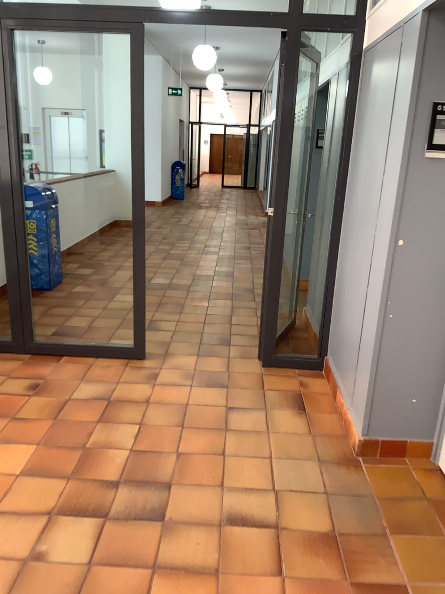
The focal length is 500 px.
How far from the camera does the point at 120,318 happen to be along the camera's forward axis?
4.50 meters

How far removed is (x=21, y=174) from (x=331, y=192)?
220 centimetres

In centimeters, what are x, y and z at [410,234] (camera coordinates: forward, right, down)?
(236, 89, -27)

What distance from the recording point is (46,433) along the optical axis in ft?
8.96

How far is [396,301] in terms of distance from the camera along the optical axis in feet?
8.05

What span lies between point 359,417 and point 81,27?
2902 millimetres

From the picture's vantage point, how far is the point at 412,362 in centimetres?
255

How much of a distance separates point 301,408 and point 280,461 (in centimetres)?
60

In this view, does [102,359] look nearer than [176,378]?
No

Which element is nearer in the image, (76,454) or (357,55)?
(76,454)

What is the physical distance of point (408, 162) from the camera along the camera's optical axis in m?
2.28

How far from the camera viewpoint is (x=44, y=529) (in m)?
2.08

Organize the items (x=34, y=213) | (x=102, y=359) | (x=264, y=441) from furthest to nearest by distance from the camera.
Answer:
(x=34, y=213)
(x=102, y=359)
(x=264, y=441)

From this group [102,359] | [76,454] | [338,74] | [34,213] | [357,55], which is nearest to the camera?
[76,454]

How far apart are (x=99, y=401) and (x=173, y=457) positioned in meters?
0.75

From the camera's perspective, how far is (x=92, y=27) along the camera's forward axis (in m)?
3.17

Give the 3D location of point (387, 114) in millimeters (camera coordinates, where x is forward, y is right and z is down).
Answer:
(2490, 829, -884)

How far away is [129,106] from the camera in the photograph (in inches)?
166

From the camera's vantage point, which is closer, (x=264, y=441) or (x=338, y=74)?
(x=264, y=441)

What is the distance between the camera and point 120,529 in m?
2.10

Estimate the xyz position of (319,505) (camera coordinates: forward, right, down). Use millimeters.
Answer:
(2285, 451, 988)

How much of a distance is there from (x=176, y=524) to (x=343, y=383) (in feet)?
4.86

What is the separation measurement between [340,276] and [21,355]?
2.41 m
